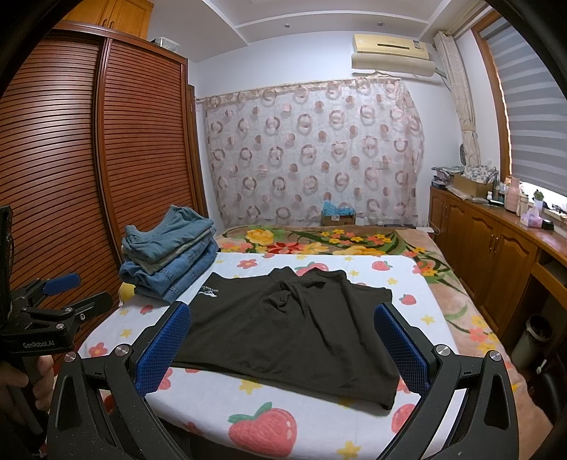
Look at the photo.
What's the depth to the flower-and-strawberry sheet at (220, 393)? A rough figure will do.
About 22 cm
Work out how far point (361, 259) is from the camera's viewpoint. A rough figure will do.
About 51 cm
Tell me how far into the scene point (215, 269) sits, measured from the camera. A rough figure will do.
About 53 cm
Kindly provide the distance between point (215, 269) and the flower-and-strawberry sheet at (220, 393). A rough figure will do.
About 35 cm
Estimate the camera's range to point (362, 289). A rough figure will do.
About 38 cm
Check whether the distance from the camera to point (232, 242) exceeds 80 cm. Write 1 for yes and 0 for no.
1
